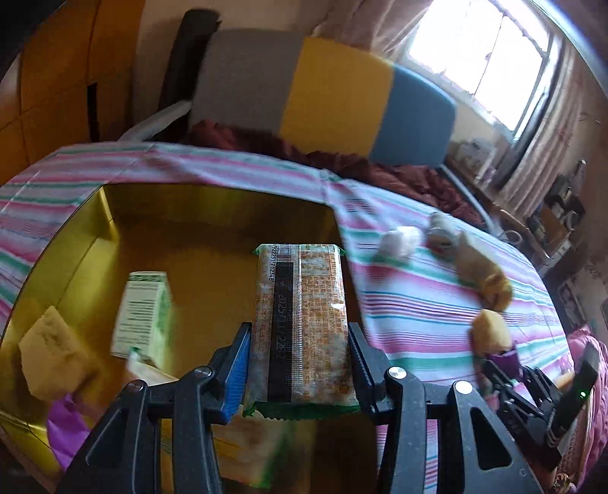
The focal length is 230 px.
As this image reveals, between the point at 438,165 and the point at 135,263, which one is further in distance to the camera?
the point at 438,165

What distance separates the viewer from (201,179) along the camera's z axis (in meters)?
0.289

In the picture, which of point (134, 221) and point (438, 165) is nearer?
point (134, 221)

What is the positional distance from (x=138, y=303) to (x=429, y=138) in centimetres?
111.4

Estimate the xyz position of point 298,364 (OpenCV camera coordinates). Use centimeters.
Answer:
(0.0, 4.2, 9.4)

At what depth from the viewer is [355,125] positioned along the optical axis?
77.0cm

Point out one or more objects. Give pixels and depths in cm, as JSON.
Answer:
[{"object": "cracker packet", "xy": [301, 326], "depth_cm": 10.6}, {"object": "gold-lined box", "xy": [212, 212], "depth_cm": 23.0}, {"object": "green-and-white carton", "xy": [142, 319], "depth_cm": 12.7}]

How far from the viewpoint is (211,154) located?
35.9 centimetres

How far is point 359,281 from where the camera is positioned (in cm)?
25.1

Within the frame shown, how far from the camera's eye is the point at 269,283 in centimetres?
12.1

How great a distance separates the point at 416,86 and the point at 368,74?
223 mm

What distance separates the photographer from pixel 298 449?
126 millimetres

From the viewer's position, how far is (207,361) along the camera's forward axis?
0.504 feet

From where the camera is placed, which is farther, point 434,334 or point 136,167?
point 136,167

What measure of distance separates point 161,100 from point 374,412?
1177 millimetres

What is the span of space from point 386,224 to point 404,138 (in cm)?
73.0

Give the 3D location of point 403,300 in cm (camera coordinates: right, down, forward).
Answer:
(11.7, 3.9, 24.0)

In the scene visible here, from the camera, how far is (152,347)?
12.2 centimetres
